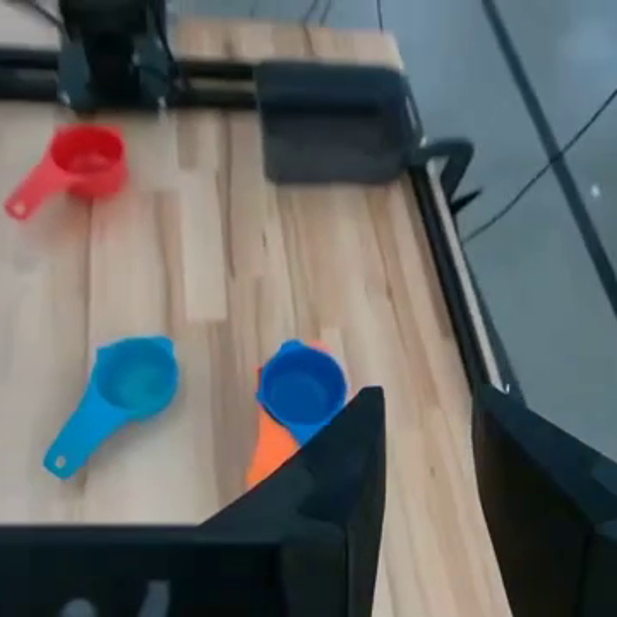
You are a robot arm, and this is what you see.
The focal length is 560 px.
Projected onto the approach axis, the distance from the fingertips to the blue cup at (304, 384) comes to 0.377 m.
Seen from the wrist camera, the blue cup at (304, 384) is offset from the fingertips by 0.084 m left.
